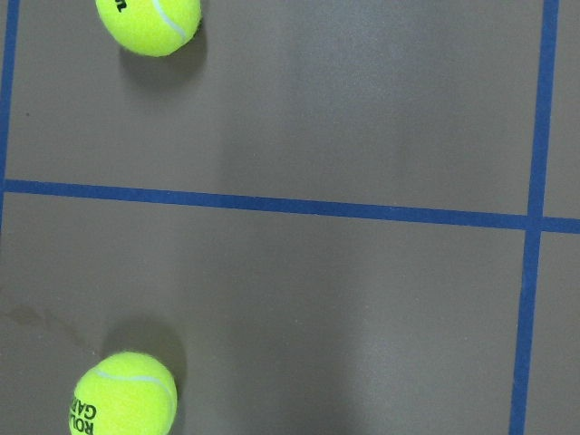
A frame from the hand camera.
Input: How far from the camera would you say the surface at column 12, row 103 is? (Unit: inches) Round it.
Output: The depth is 13 inches.
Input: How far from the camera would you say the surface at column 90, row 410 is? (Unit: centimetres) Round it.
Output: Around 26 centimetres.
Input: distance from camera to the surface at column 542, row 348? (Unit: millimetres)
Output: 287 millimetres, roughly.
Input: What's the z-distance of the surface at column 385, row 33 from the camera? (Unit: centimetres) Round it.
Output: I'd say 30 centimetres.
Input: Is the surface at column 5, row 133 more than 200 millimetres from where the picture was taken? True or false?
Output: true
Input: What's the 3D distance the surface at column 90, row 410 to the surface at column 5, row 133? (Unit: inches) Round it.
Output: About 9 inches.
